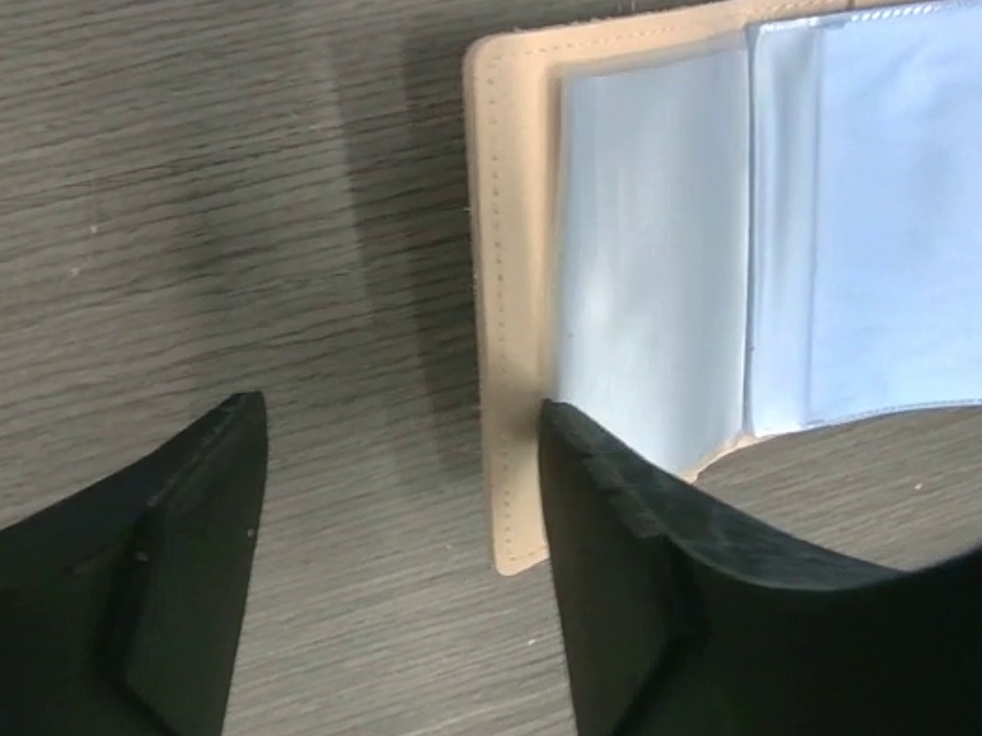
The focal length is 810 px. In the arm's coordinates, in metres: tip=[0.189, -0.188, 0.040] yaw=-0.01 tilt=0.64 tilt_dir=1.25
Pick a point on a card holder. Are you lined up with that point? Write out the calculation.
Card holder: at (822, 194)
Going straight down, the gripper lands at: (371, 373)
Error right in the image: about 0.096 m
Error up in the image: about 0.038 m
Image right, in the arm's axes = (cos(yaw), sin(yaw)) = (cos(-0.01), sin(-0.01)) = (1.000, -0.010)
Image up, in the arm's axes = (-sin(yaw), cos(yaw)) = (0.010, 1.000)
Move = error right * image right + error up * image up = 0.096 * (1.000, -0.010) + 0.038 * (0.010, 1.000) = (0.096, 0.037) m
Target = tip + move = (0.189, -0.188) + (0.096, 0.037) = (0.285, -0.151) m
Length of the move = sqrt(0.096^2 + 0.037^2) = 0.103 m
Lined up (within 0.02 m)? 0.103 >= 0.02, so no
